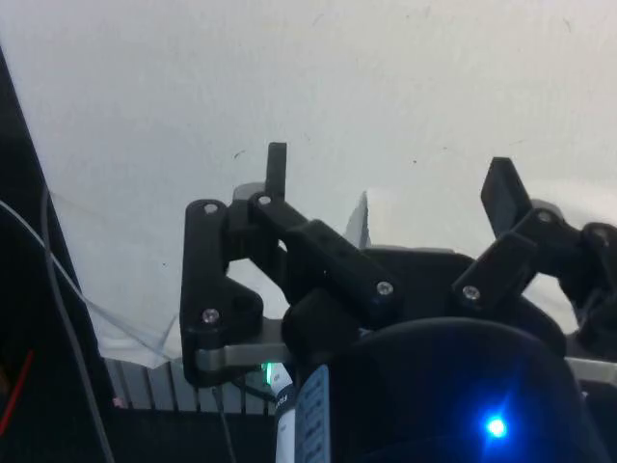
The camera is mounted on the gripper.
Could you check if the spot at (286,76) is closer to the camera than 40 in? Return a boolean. true
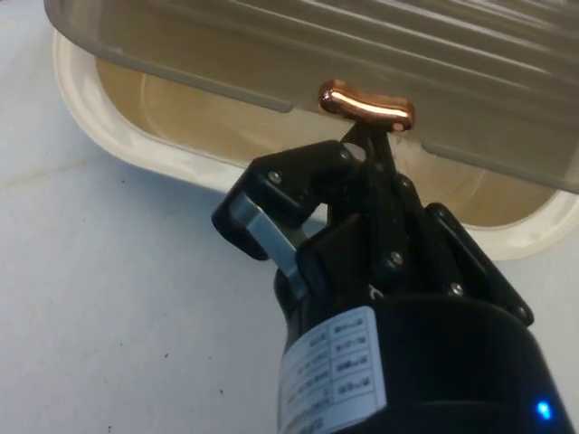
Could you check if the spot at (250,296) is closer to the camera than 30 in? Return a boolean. true
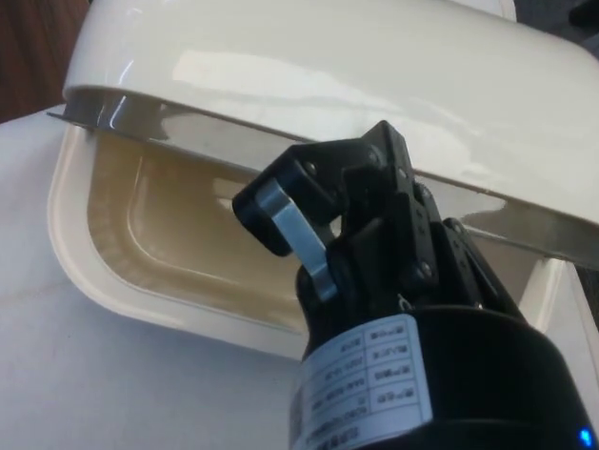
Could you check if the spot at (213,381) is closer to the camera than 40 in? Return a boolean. true
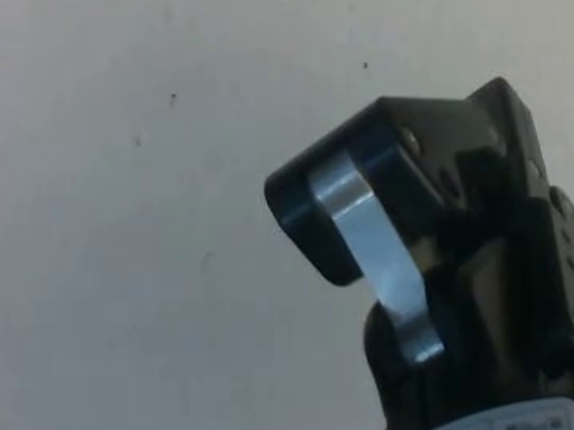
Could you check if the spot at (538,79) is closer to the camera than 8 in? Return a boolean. false
